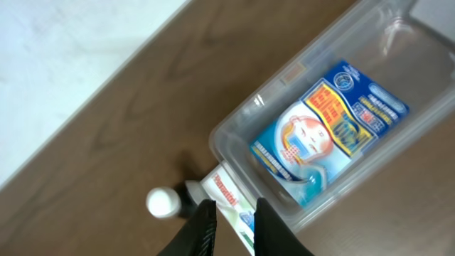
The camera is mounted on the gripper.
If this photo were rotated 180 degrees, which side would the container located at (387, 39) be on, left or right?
Left
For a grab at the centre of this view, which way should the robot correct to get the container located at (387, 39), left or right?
Right
